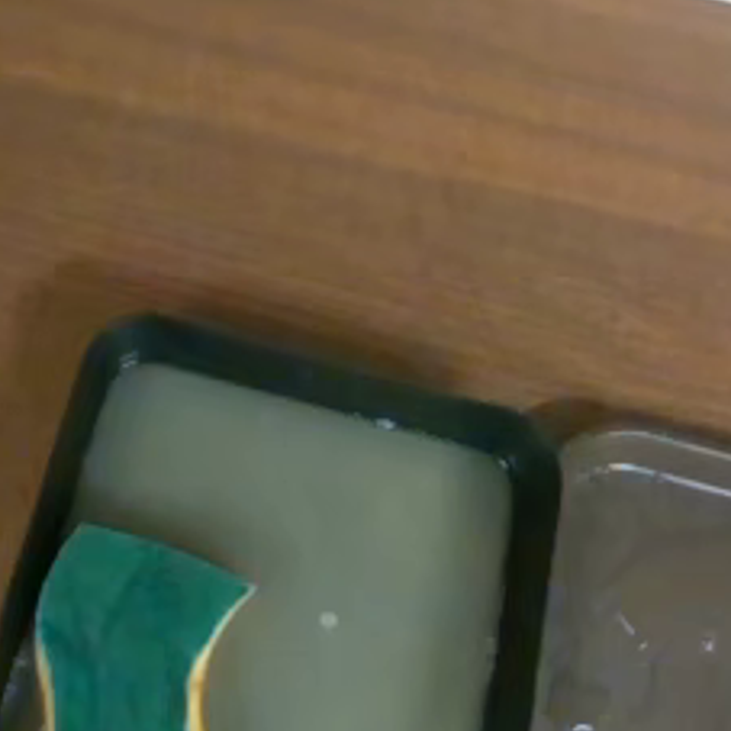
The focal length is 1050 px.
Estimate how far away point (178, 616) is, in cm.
37.0
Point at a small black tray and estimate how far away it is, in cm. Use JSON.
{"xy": [149, 339], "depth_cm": 43.2}
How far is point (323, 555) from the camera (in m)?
0.411
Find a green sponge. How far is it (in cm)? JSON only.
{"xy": [136, 603], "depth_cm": 37.2}
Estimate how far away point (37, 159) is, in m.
0.485
